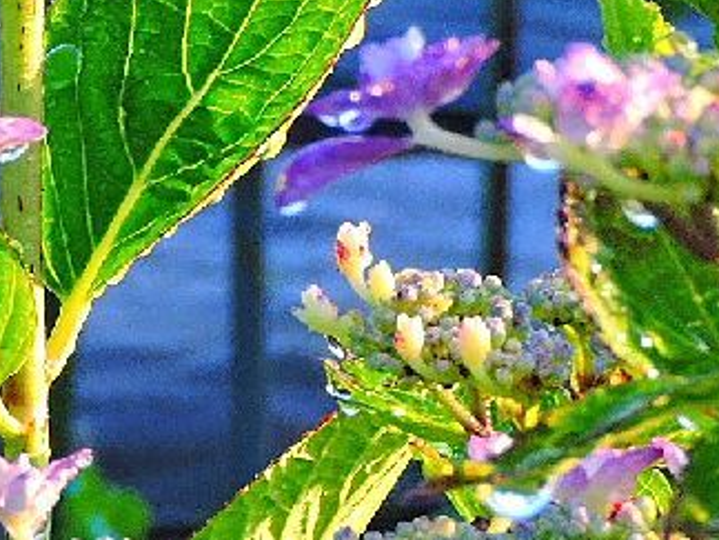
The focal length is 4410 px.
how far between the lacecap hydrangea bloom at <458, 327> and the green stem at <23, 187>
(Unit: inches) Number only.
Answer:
4.4
